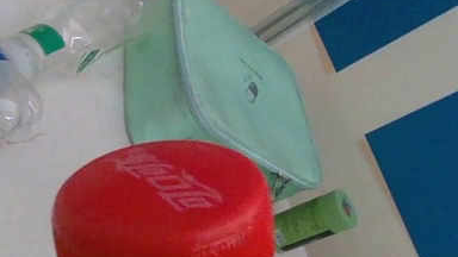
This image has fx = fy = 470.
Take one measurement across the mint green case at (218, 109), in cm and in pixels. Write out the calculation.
True size ≈ 27.2 cm
Opposite edges: (134, 37), (310, 187)
Size in the image = √((310 - 134)² + (187 - 37)²) = 231 px
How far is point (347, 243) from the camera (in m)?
0.70
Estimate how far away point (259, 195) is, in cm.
7.1
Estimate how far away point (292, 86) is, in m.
0.66
